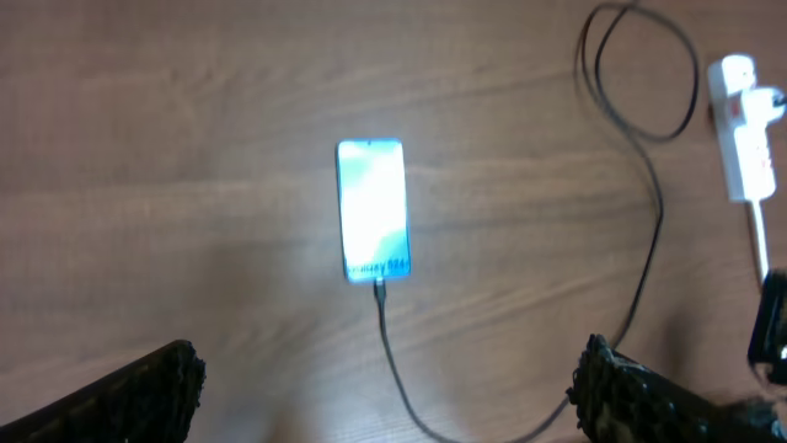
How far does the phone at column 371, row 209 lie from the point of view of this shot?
Approximately 45.2 cm.

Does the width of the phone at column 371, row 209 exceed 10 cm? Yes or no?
No.

